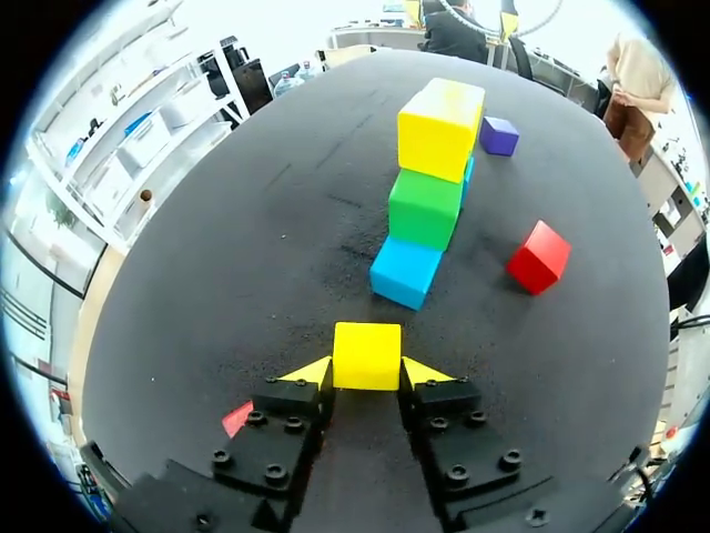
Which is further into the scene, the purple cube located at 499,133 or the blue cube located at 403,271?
the purple cube
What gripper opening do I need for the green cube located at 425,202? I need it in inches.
1.2 inches
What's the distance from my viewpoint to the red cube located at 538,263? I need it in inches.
4.3 inches
